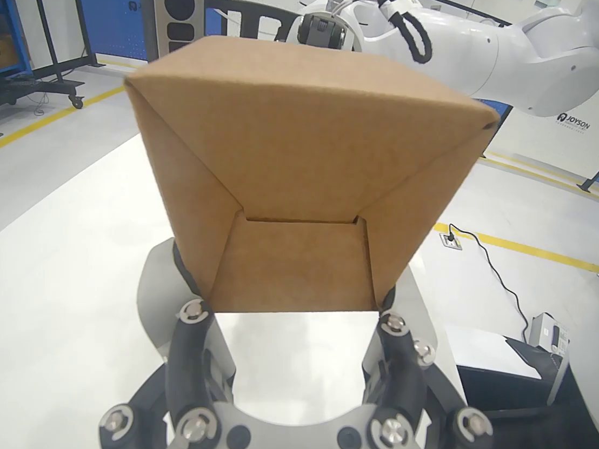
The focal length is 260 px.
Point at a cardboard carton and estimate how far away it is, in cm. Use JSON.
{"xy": [304, 169], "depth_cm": 6.8}
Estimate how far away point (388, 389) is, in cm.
7.3
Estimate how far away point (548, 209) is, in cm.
216.0
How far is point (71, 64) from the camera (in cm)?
240.1
